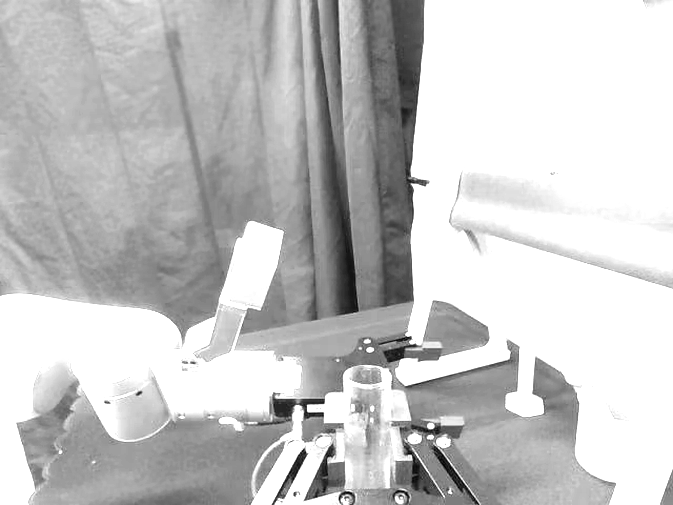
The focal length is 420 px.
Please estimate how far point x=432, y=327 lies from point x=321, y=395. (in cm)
40.2

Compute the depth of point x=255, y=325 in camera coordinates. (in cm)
118.9

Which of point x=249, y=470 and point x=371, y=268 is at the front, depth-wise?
point x=249, y=470

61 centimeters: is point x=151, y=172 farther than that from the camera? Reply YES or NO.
YES

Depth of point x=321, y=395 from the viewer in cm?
32.4

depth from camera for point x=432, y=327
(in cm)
68.9

